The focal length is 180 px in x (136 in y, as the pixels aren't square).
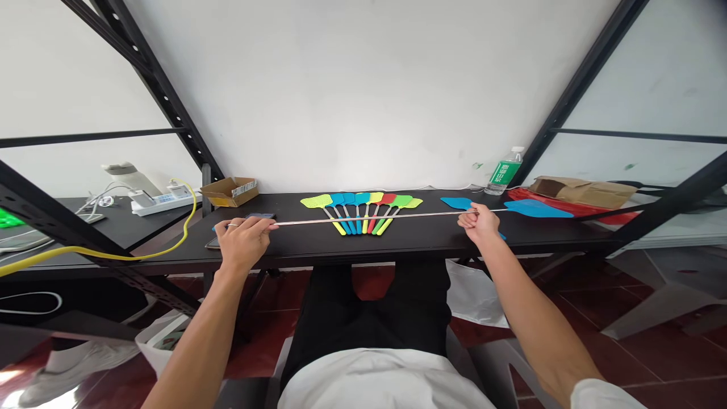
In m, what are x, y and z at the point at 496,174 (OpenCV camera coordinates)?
(0.475, -0.150, 0.663)

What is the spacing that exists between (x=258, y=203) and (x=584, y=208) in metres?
1.03

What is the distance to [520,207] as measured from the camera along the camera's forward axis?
428 mm

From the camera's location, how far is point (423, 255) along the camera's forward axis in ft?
1.56

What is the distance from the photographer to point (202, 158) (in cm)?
59.9

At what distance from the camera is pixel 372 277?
967 mm

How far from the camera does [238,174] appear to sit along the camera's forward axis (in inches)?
26.04

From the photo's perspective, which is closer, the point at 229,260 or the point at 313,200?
the point at 229,260

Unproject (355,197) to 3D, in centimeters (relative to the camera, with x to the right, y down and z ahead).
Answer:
(-4.4, -3.5, 65.5)

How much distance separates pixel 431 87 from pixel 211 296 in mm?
837

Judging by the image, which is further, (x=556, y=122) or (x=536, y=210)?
(x=556, y=122)

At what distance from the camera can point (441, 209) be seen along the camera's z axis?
0.58 m

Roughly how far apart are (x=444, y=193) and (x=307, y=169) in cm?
54.5

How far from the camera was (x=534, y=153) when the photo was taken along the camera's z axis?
2.134ft

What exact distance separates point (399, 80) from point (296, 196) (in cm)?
59.2

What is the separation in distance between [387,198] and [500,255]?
1.254 feet

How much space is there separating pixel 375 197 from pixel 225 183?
547mm

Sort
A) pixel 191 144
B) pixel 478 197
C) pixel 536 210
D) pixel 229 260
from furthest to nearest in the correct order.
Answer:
1. pixel 478 197
2. pixel 191 144
3. pixel 536 210
4. pixel 229 260

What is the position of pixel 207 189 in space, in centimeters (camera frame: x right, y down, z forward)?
(-51.2, -6.5, 57.9)

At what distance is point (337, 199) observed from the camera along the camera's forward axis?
2.108 feet

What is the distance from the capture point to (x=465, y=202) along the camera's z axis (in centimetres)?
64.0

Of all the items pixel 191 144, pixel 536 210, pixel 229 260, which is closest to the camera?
pixel 229 260
